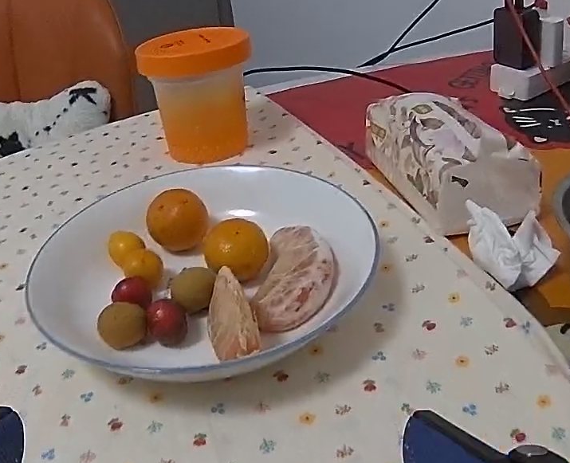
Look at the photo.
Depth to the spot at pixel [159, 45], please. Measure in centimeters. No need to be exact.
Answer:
approximately 50 centimeters
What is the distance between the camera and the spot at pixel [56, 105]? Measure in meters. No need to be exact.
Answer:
approximately 0.89 meters
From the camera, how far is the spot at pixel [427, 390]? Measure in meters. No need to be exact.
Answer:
approximately 0.28 meters
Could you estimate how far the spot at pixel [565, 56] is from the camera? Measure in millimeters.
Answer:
approximately 652 millimeters
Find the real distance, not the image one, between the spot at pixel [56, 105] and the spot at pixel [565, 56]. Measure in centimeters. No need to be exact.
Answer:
approximately 75 centimeters
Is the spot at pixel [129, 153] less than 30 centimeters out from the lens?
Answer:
no
